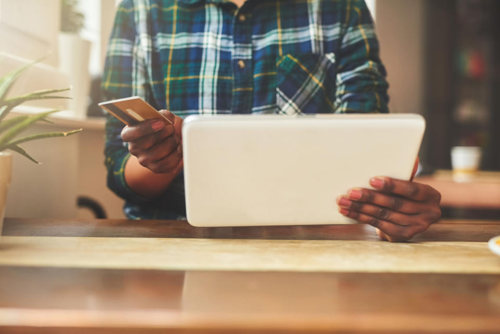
Planning a pinch grasp on the white paper cup: how wide is it? Give it in inches.
Answer:
Roughly 3.0 in
The credit card: how long? Give it in inches.
Answer:
Roughly 3.0 in
The white tablet, length end to end? Give it in inches.
Answer:
Roughly 9.1 in
Given the aloe plant leaf near <29, 98> and the white paper cup, return the one farther from the camera.
Answer:
The white paper cup
what depth is the white tablet at
Give it in inches.
Answer:
Roughly 23.0 in
Depth of the credit card from the viewer? Give it in inches.
Answer:
Roughly 24.0 in
